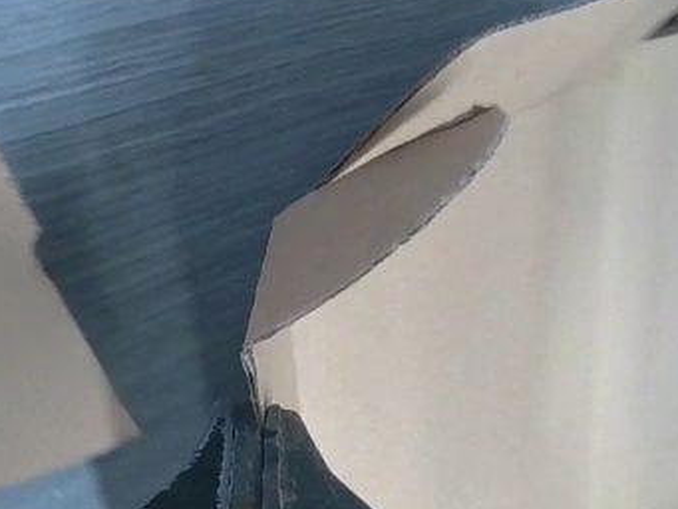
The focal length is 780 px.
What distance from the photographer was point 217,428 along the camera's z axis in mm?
124

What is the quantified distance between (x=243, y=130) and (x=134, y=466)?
0.343 feet

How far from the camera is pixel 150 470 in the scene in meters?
0.230

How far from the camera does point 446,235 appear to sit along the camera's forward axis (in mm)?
276

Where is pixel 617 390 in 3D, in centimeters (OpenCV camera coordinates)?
(13.1, 6.5, 37.5)

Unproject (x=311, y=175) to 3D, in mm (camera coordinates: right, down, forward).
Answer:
(-9, -24, 248)

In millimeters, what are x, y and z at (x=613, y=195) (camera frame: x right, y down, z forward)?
(113, -24, 337)

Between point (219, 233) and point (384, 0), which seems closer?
point (219, 233)

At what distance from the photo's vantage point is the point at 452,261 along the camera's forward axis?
0.281 metres

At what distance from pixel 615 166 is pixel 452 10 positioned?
0.107 meters

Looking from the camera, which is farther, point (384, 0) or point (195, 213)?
point (384, 0)

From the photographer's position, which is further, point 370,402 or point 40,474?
point 370,402

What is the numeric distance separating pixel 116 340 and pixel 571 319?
0.202 metres

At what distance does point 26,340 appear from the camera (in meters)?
0.194

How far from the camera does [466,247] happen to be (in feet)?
0.934

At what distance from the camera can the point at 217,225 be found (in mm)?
229

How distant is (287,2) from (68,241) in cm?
9.3

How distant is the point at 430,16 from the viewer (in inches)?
10.50

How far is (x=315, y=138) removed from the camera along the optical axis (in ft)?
0.806

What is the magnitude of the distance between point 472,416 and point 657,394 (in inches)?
5.63

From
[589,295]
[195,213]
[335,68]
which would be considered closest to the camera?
[195,213]

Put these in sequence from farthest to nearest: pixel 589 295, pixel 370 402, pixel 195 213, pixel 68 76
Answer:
pixel 589 295 > pixel 370 402 > pixel 195 213 > pixel 68 76

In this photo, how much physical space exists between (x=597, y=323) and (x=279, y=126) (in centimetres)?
18.7
